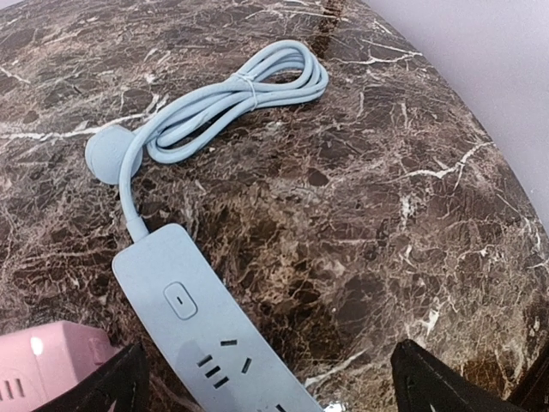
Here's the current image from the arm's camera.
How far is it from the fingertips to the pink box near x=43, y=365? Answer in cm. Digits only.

8.8

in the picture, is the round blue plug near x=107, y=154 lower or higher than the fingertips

higher

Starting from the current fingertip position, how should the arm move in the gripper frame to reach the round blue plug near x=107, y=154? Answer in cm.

left 10.0, up 5.1 and forward 9.5

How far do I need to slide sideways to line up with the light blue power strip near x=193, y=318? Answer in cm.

left 3.7

